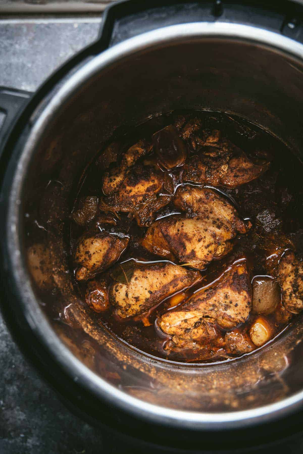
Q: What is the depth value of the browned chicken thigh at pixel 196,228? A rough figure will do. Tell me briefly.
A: 32 centimeters from the camera.
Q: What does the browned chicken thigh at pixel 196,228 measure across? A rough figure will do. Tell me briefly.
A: 6 centimeters wide.
